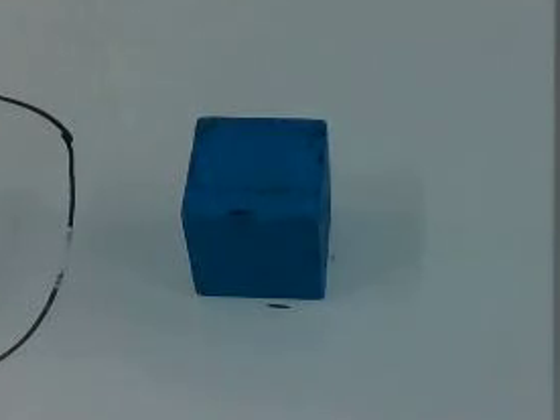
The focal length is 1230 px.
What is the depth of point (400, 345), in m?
0.446
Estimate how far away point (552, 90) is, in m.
0.525
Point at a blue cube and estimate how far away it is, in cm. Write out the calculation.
Pixel: (258, 195)
Endpoints: (256, 118), (256, 297)
Span in pixels = 297 - 118 = 179 px
Actual span ~ 6.6 cm
Distance = focal length * actual span / span in pixels = 1230 * 6.6 / 179 = 45.4 cm
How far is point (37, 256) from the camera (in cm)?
48.4
